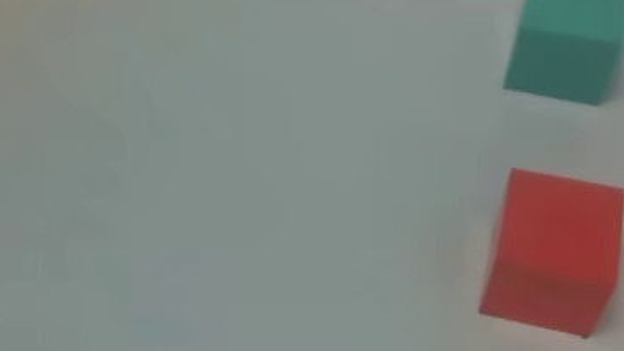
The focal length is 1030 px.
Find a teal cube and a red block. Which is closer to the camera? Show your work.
Teal cube: at (571, 38), depth ≈ 40.6 cm
Red block: at (559, 240), depth ≈ 35.1 cm
Compare the depths: 35.1 < 40.6
Answer: red block
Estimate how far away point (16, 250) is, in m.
0.39
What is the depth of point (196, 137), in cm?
42.5
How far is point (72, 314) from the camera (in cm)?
37.8
